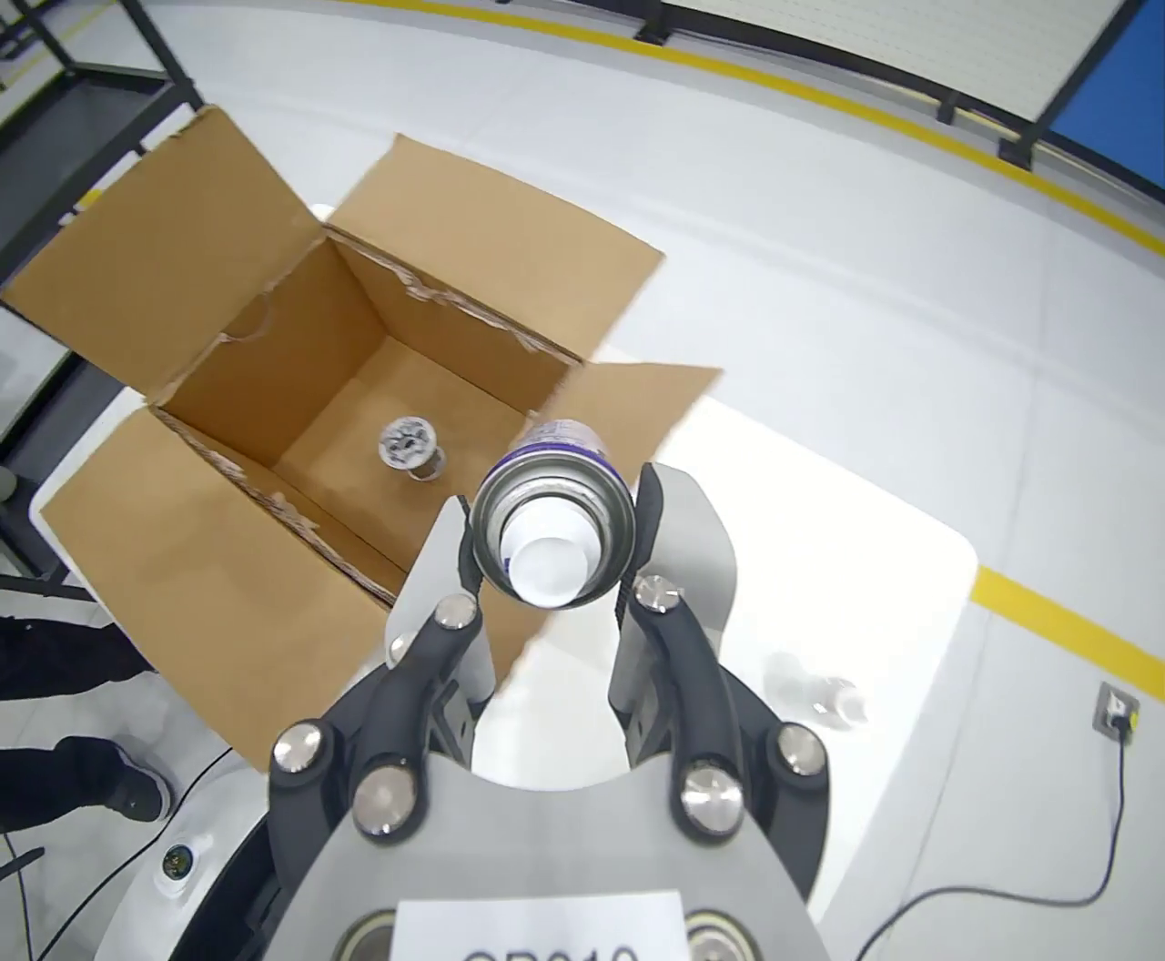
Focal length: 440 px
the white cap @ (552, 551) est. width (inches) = 0.8
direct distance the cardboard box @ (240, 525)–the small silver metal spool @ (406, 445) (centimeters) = 16.2
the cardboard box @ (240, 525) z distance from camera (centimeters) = 31.3
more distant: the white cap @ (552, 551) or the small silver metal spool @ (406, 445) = small silver metal spool
